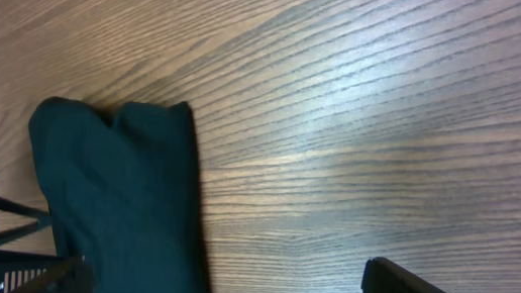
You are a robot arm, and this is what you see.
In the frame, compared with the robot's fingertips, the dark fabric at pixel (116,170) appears higher.
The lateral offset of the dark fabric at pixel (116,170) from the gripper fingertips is 0.12 m left.
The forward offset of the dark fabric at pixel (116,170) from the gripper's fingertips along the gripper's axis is 0.23 m.
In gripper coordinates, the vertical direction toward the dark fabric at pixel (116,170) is down.
